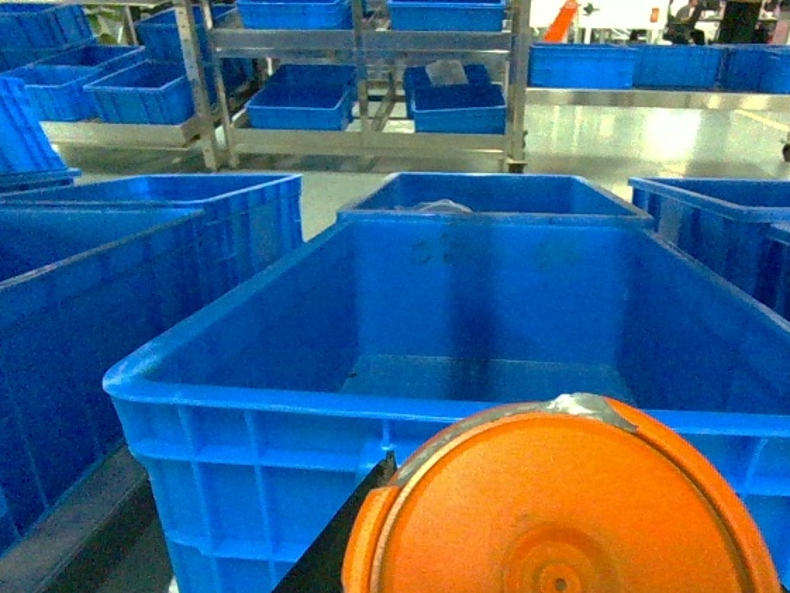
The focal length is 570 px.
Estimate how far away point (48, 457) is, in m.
0.390
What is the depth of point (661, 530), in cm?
6.2
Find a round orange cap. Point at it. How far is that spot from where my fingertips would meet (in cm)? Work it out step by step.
Where the fingertips would meet: at (498, 477), depth: about 10.1 cm
Round orange cap: at (565, 565), depth: about 6.1 cm
Ahead = object depth - fingertip depth = 6.1 - 10.1 = -4.0 cm
Right of the fingertips: about 0.4 cm
Down from the fingertips: about 0.0 cm
Total distance = sqrt(ahead^2 + right^2 + down^2) = sqrt((-4.0)^2 + 0.4^2 + 0.0^2) = 4.0 cm
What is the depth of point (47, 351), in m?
0.388
